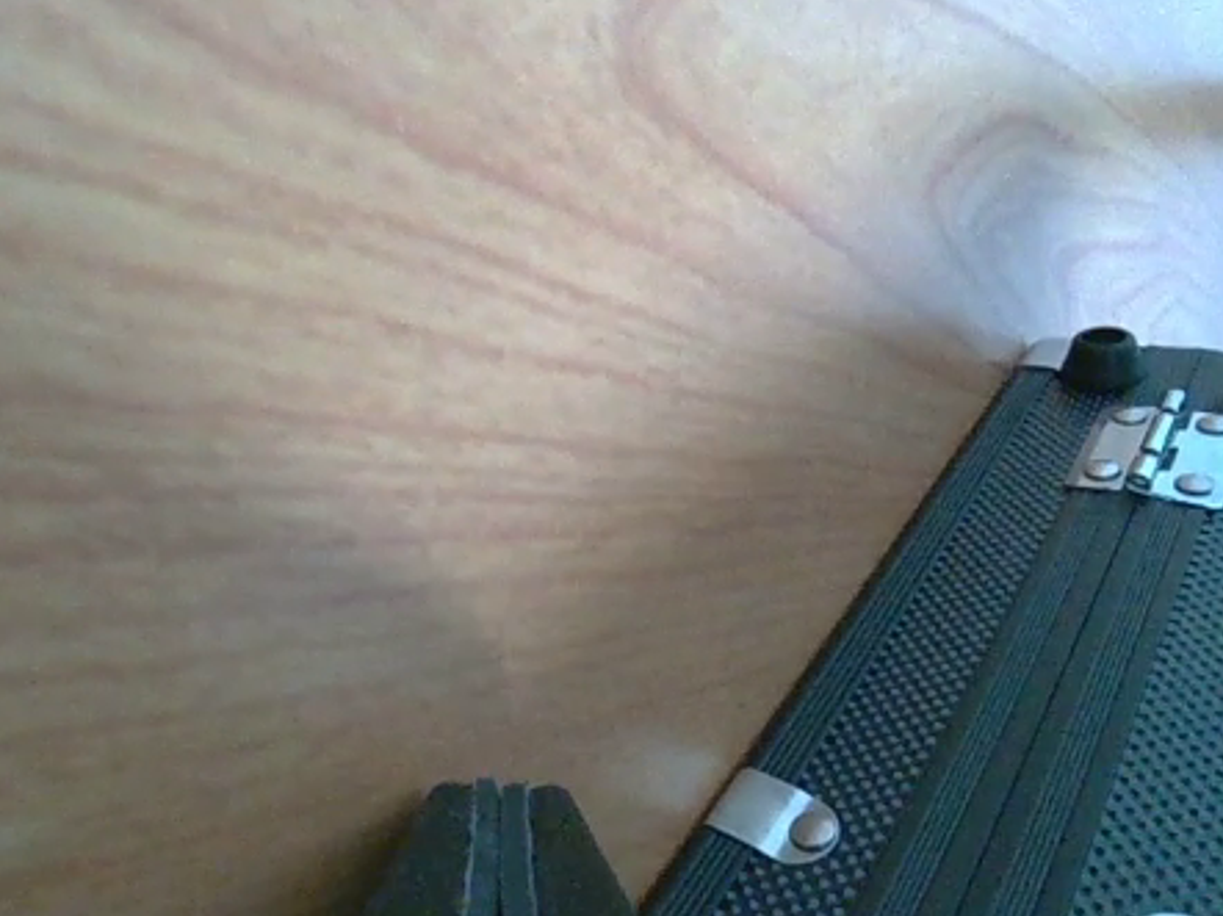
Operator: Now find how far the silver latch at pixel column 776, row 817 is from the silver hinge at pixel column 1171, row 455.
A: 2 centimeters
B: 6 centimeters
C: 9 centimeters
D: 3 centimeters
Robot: C
